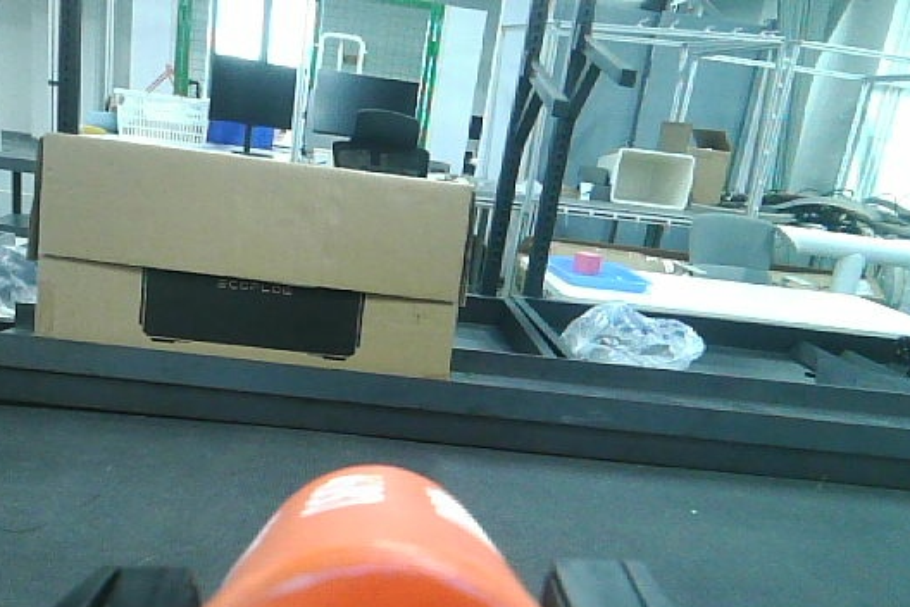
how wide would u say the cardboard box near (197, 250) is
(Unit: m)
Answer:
0.2 meters
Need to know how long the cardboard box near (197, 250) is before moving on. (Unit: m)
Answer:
0.4 meters
